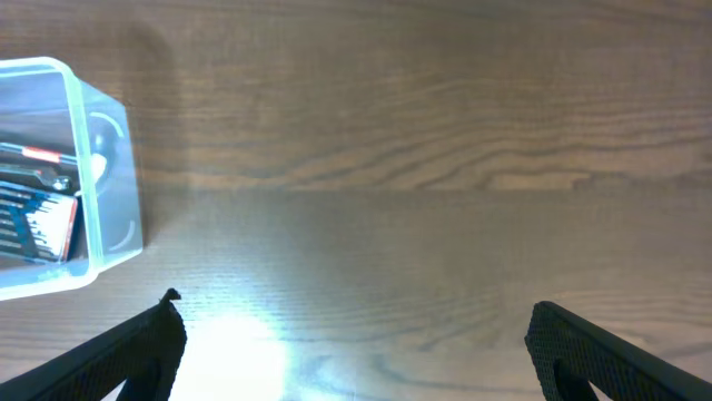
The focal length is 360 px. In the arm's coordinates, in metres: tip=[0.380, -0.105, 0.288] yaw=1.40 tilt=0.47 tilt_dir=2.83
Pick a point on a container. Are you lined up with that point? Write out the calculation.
Container: at (40, 106)
Spot straight below the gripper: (334, 239)
Offset right in the picture ≈ -0.307 m
Offset up in the picture ≈ 0.139 m
Picture right, in the arm's axes = (cos(yaw), sin(yaw)) = (cos(1.40), sin(1.40)) = (0.170, 0.985)
Picture up, in the arm's axes = (-sin(yaw), cos(yaw)) = (-0.985, 0.170)
Move = offset right × picture right + offset up × picture up = -0.307 × (0.170, 0.985) + 0.139 × (-0.985, 0.170) = (-0.189, -0.279) m
Goal = tip + move = (0.380, -0.105) + (-0.189, -0.279) = (0.191, -0.384) m
Length of the move = √((-0.189)² + (-0.279)²) = 0.337 m
Lined up (within 0.02 m)? 0.337 ≥ 0.02, so no
